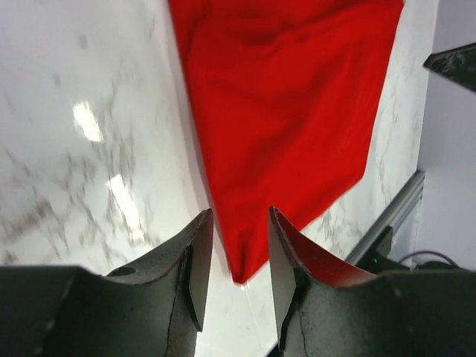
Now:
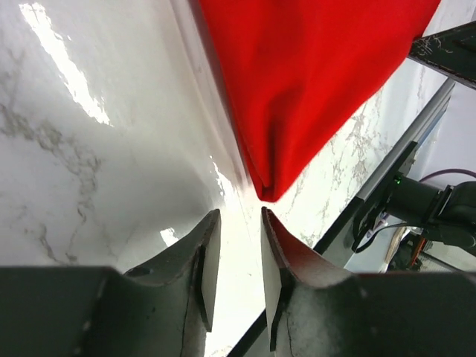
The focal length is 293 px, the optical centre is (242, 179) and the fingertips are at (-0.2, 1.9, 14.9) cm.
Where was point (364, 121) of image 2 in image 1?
[331, 217]
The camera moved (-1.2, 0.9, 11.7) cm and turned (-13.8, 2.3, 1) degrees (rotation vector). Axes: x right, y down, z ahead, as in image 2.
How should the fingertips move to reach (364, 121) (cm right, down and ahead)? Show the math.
In image 1: (331, 217)
Lens distortion: small
With the camera's turn undone = (331, 217) rotated by (13.8, -2.3, -1) degrees = (318, 145)
Parallax in x = 318 − 364 = -46 px
Pixels from centre = 318 − 242 = 76 px
Depth = (focal length × move right − pixels from centre × move ahead) / parallax = (293 × (-1.2) − 76 × 11.7) / (-46) = (-351.6 − 889.2) / (-46) = -1240.8 / (-46) = 27.0 cm
Right of the camera ≈ 11.4 cm
Down from the camera ≈ -5.4 cm
From the fingertips = (right, down, depth) − fingertips = (11.4, -5.4, 27.0) − (-0.2, 1.9, 14.9) = (11.6, -7.3, 12.1) cm
Between the fingers? no
